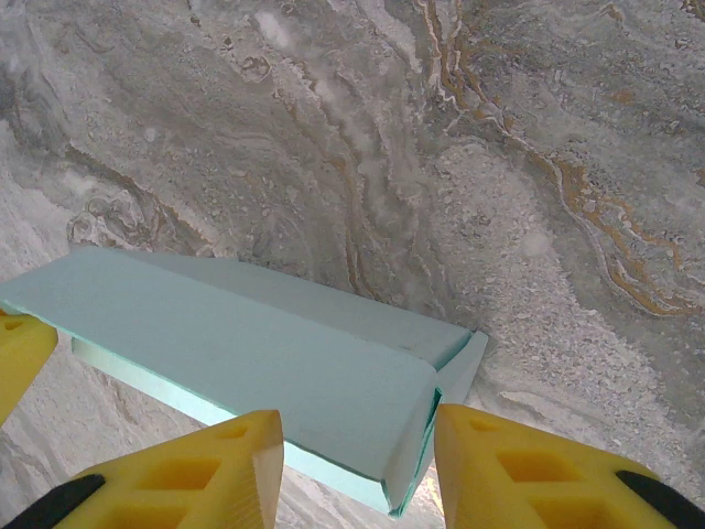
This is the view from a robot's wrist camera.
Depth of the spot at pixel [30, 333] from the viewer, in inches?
6.0 in
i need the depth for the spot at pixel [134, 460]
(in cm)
7.0 cm
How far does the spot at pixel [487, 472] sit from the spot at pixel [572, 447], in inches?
0.7 in
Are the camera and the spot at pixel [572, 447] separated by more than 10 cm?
nope
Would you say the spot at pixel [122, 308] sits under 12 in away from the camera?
yep
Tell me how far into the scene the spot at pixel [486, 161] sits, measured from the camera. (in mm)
214 mm
